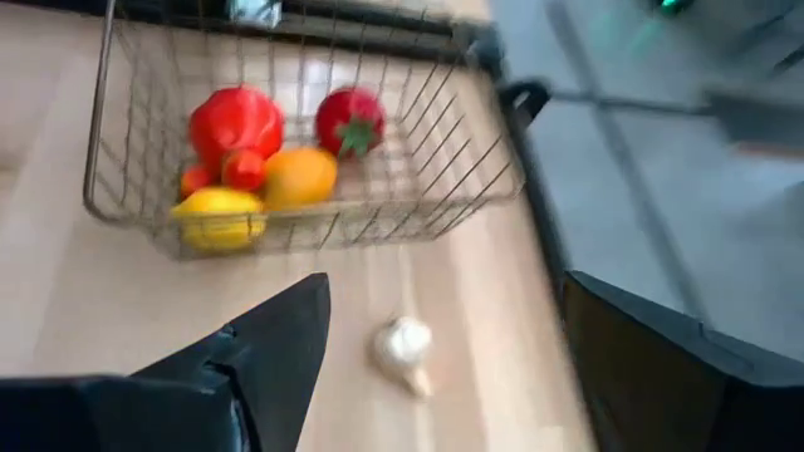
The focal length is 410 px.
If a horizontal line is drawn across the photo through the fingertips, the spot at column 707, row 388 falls below it.
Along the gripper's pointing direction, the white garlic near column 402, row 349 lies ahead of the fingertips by 0.17m.
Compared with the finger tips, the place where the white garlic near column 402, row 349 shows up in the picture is lower.
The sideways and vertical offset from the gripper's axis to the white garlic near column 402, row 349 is 0.01m to the left and 0.14m down.
